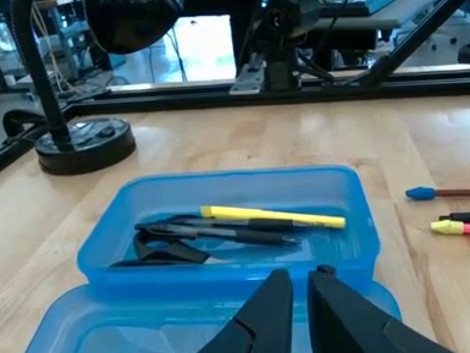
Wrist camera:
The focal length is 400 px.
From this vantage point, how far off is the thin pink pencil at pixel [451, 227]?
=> It's roughly 32.2cm from the lens.
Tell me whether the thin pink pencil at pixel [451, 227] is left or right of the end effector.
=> That's right.
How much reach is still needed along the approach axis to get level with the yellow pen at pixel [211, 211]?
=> Approximately 24.4cm.
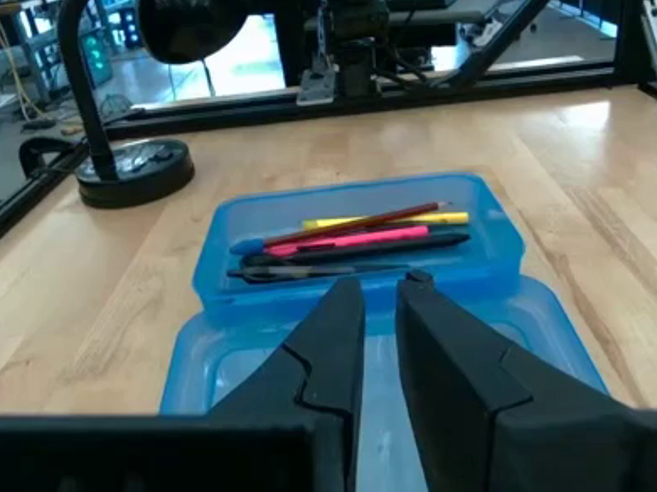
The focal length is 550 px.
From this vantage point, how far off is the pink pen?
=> It's roughly 42.2cm from the lens.
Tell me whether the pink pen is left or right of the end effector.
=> That's right.
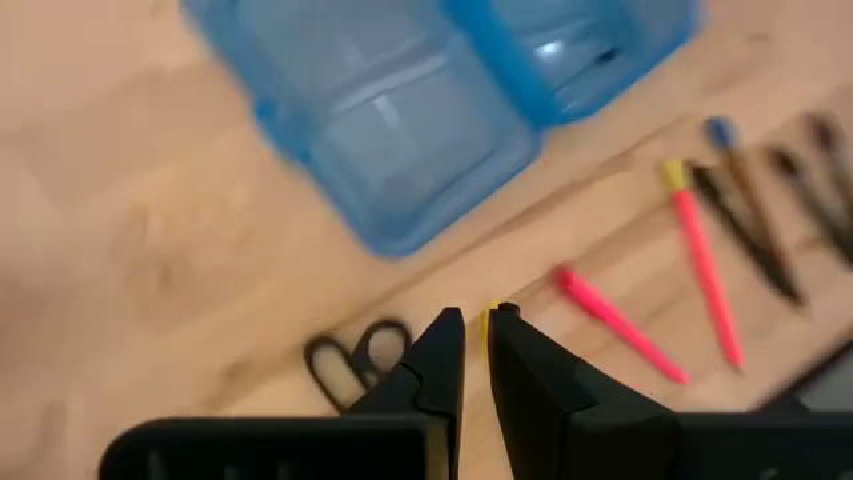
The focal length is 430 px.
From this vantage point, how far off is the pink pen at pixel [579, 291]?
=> It's roughly 28.4cm from the lens.
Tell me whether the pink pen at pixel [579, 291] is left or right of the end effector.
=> That's right.
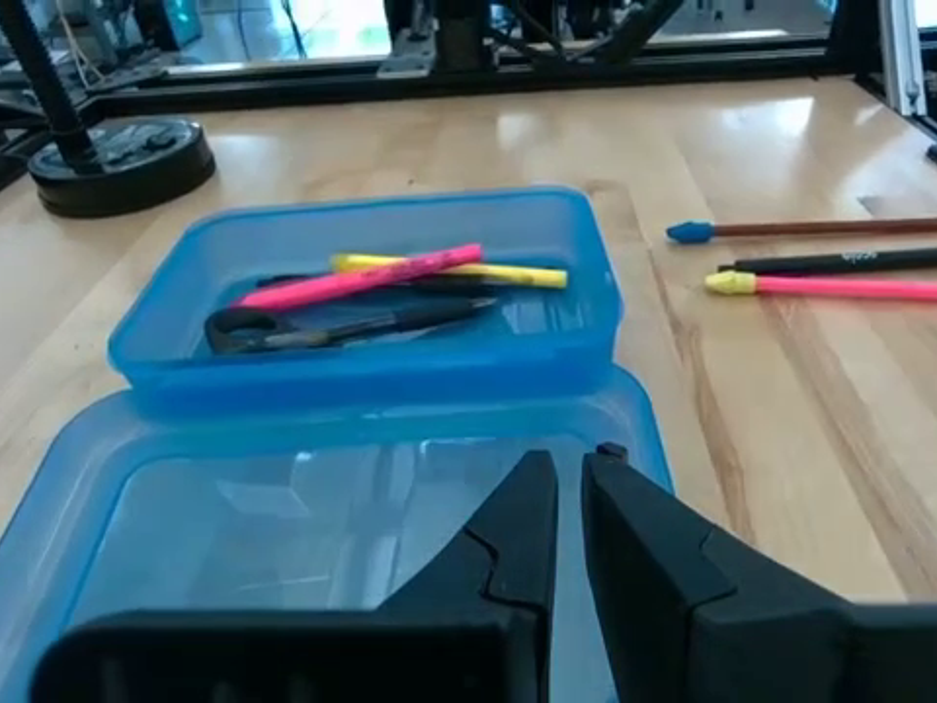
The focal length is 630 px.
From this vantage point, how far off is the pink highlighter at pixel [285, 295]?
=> It's roughly 32.6cm from the lens.
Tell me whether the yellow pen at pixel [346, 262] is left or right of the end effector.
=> That's left.
